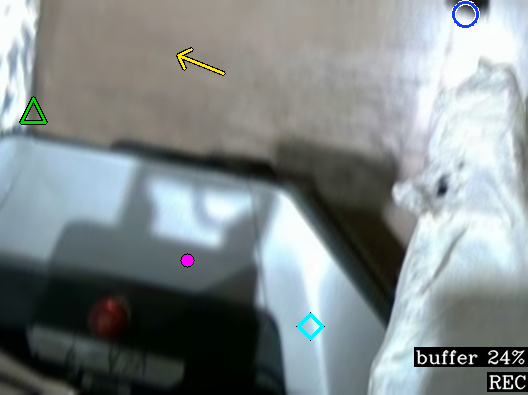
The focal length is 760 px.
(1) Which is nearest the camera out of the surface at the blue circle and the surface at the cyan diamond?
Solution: surface at the cyan diamond
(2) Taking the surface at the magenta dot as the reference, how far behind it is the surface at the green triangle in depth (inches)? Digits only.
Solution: 13.4
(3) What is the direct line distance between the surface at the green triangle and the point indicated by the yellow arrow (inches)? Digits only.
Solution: 7.5
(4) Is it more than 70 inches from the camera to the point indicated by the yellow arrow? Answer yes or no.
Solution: no
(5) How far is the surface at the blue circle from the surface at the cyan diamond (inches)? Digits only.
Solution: 15.4
